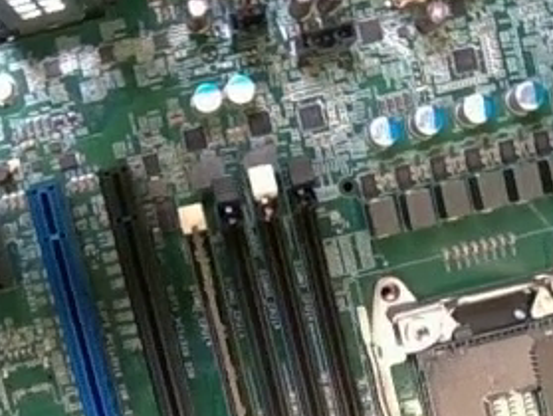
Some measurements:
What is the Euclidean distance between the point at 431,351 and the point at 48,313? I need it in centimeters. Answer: 11.0 cm or so.
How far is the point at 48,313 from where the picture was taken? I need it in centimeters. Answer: About 21.8 cm.
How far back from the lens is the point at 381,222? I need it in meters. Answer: Close to 0.221 m.
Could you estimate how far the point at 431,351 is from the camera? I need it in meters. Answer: It's about 0.223 m away.
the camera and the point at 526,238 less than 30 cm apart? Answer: Yes
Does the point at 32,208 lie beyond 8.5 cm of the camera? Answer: Yes
